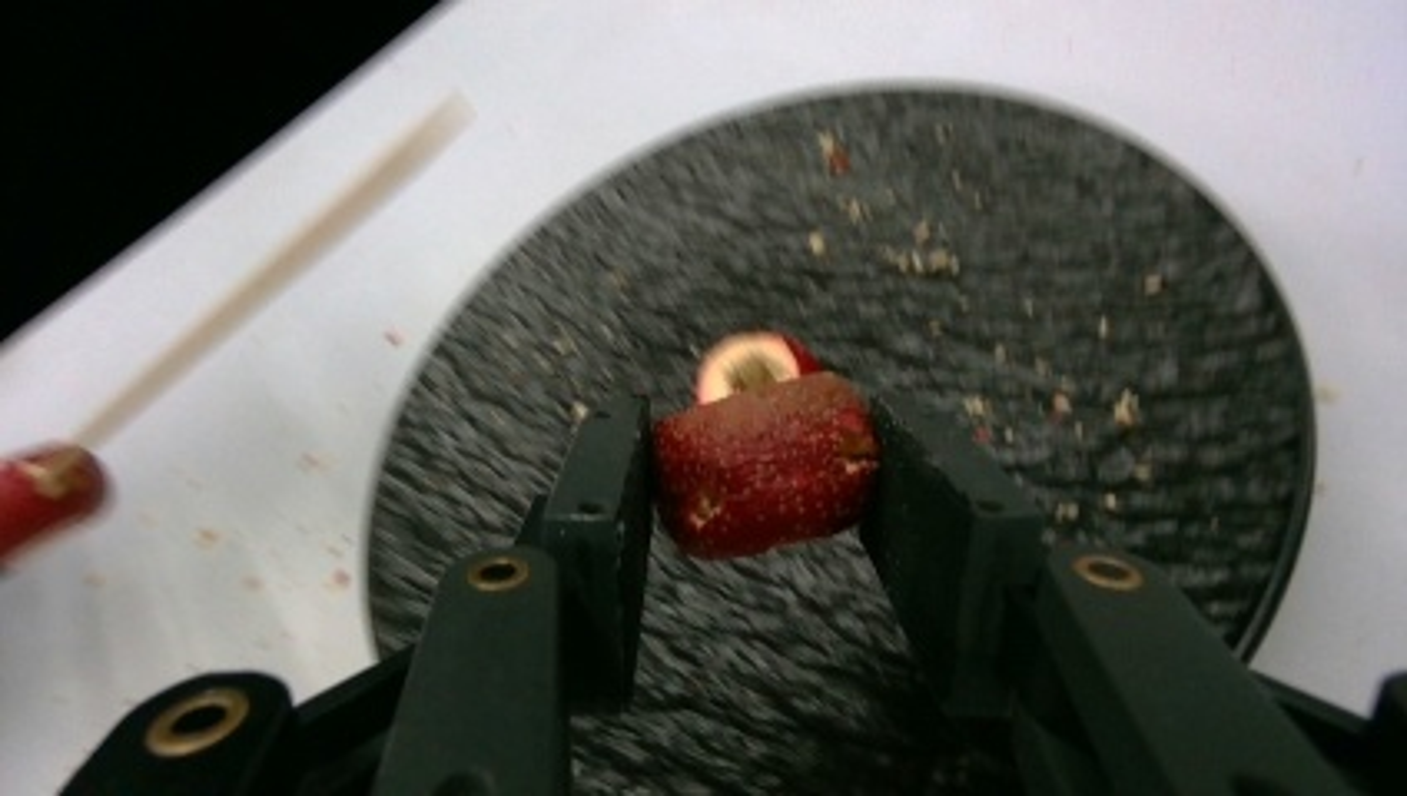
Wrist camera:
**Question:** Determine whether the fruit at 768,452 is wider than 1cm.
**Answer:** Yes

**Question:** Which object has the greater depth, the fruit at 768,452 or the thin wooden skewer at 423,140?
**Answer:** The thin wooden skewer

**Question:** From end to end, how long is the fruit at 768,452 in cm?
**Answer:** About 2.9cm

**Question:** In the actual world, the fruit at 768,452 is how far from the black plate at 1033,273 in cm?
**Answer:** About 10.5cm

